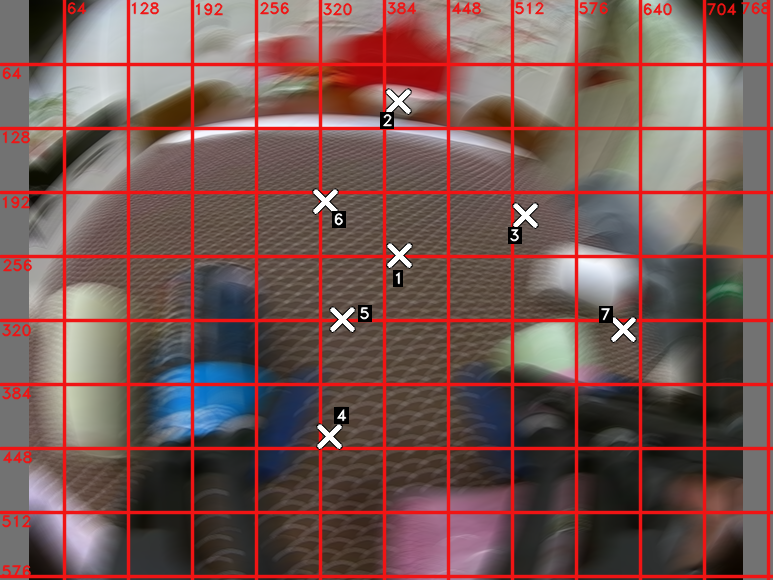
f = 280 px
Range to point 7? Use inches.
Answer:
about 10.0 inches
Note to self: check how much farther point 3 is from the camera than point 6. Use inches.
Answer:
about 2.5 inches
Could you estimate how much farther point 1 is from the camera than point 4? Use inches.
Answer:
about 4.1 inches
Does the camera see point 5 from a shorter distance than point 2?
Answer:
yes
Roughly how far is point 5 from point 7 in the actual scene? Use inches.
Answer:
about 13.4 inches
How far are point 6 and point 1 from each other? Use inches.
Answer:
about 4.3 inches
